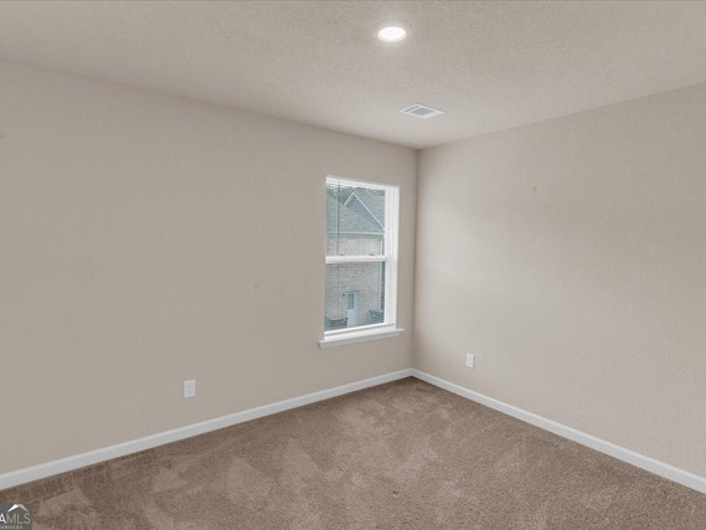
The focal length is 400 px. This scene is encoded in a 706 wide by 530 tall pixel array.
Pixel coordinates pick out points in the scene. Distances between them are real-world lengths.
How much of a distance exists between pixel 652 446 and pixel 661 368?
0.51 metres

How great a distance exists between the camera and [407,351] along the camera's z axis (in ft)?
14.1

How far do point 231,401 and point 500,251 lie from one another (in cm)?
252

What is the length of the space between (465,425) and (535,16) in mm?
2737

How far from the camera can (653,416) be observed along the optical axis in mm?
2603

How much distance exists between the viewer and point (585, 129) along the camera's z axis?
2.89 meters

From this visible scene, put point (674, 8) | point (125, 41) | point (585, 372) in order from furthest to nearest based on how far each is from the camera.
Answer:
point (585, 372) > point (125, 41) > point (674, 8)

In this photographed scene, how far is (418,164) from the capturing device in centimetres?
419

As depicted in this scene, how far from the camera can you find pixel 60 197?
2373 mm

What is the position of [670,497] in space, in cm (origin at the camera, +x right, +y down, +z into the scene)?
(183, 134, 235)

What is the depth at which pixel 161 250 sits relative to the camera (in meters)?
2.73

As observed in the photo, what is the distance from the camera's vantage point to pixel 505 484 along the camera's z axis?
2.42 metres

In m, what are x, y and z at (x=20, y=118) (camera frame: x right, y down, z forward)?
(-1.86, -0.82, 2.25)

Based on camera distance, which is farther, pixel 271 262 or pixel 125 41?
pixel 271 262

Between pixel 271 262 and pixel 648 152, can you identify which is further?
pixel 271 262

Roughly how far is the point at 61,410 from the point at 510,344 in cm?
324

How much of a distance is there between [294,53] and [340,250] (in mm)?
1941

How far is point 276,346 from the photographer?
130 inches

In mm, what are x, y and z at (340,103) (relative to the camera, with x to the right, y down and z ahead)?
(-87, -1125, 2821)

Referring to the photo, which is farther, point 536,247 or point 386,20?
point 536,247

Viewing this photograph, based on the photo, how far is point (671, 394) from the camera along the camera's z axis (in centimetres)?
253

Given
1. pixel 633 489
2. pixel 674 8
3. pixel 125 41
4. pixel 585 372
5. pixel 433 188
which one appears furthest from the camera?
pixel 433 188

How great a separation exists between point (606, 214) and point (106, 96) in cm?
336
